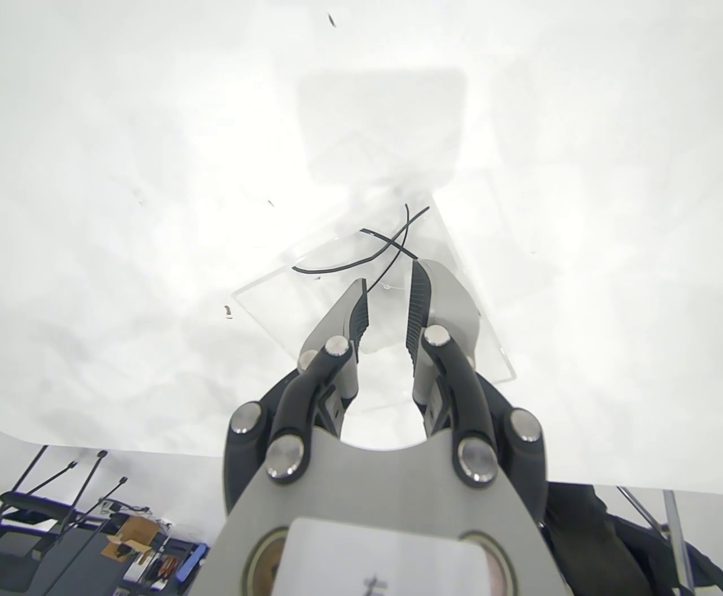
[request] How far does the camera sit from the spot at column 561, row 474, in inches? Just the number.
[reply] 8.9
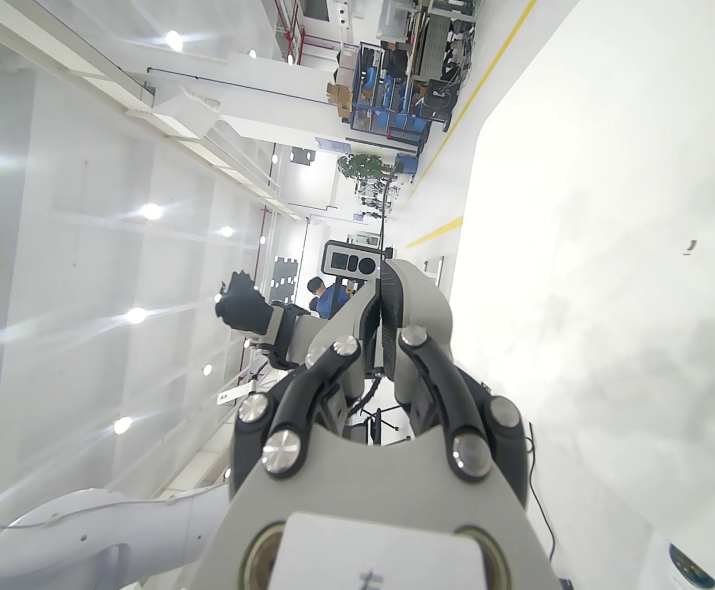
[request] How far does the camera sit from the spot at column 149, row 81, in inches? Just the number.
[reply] 134.3
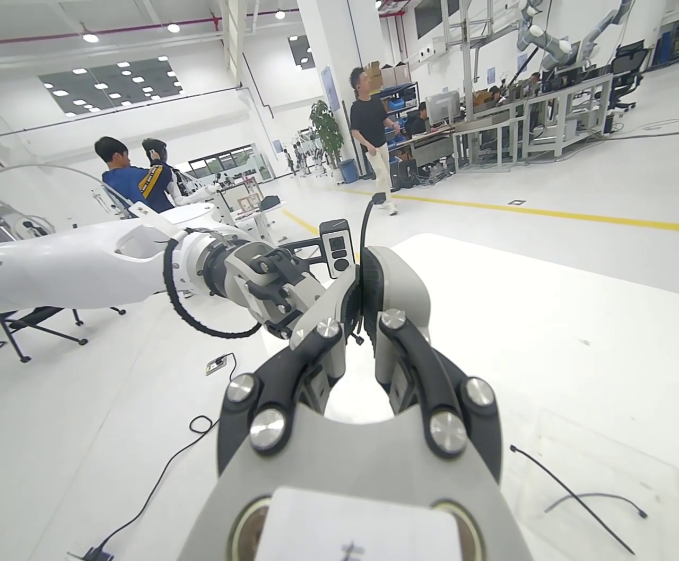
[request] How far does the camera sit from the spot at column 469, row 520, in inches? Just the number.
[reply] 1.9
